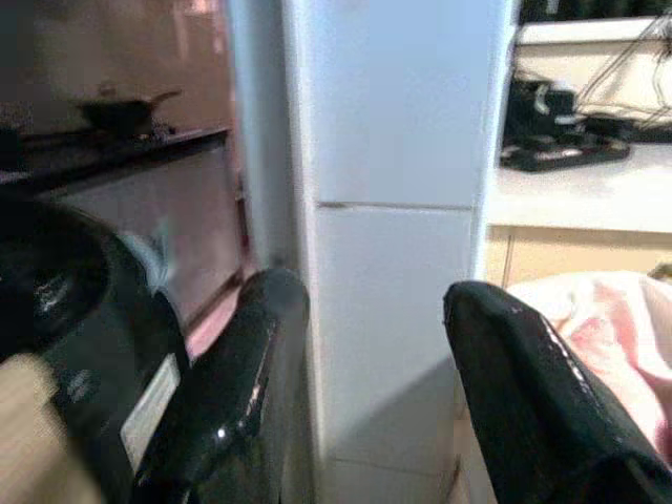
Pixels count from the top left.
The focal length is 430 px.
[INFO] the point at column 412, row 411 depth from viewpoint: 44.5 cm
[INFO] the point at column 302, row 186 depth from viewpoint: 34.7 cm
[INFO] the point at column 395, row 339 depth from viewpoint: 41.0 cm
